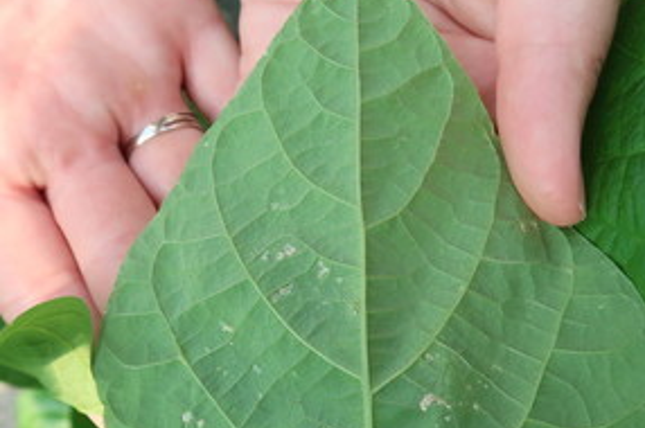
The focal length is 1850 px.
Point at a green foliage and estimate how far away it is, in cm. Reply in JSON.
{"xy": [375, 316], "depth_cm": 33.6}
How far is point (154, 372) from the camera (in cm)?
34.5
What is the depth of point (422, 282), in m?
0.34
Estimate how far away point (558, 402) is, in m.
0.34
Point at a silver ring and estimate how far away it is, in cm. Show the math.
Location: (163, 129)
Endpoints: (125, 145), (197, 116)
Span in the image = √((197 - 125)² + (145 - 116)²) = 78 px
Actual span ≈ 1.9 cm
Depth = focal length · actual span / span in the image = 1850 · 1.9 / 78 = 45.1 cm
